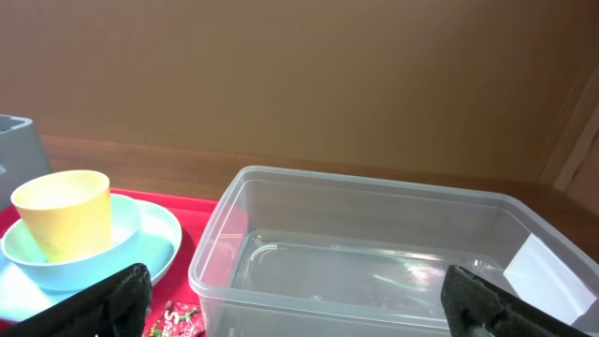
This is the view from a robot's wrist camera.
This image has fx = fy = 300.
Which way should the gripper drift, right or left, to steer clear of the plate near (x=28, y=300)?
Right
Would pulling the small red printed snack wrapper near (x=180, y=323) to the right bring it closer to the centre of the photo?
Yes
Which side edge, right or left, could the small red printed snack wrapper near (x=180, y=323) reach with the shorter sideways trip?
Left
